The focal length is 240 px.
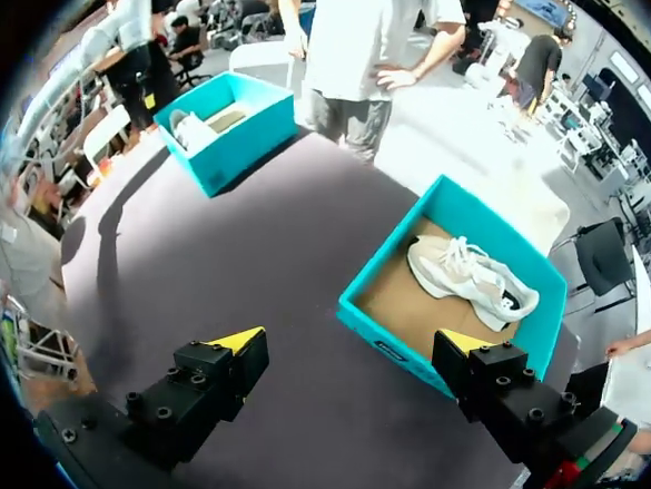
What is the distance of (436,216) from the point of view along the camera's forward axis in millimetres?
466

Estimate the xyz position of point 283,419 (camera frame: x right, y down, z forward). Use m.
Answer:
(-0.085, 0.308, 0.328)

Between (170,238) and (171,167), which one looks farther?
(171,167)

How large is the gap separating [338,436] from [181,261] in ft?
1.565

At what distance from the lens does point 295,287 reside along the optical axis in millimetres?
435

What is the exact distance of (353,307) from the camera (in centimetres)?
28.1

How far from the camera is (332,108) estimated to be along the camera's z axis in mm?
843

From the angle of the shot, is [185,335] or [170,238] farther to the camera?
[170,238]

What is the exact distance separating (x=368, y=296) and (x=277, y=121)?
471 millimetres

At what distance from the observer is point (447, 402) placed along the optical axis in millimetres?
327

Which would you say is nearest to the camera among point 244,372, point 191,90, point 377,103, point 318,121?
point 244,372

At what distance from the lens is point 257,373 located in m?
0.102

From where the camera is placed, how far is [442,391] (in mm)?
328

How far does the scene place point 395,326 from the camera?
0.395 metres

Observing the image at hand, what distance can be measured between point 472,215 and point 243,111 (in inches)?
29.73

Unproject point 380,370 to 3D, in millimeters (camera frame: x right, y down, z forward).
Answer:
(92, 225, 367)

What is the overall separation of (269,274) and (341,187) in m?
0.255

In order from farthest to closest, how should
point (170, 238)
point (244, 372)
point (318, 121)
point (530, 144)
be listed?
point (530, 144) > point (318, 121) > point (170, 238) > point (244, 372)

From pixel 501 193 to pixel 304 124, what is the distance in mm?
1038

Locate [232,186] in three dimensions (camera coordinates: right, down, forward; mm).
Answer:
(-236, -143, 543)

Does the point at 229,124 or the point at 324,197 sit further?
the point at 229,124

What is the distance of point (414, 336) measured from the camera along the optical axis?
1.263 ft

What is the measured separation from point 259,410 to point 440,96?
3296mm
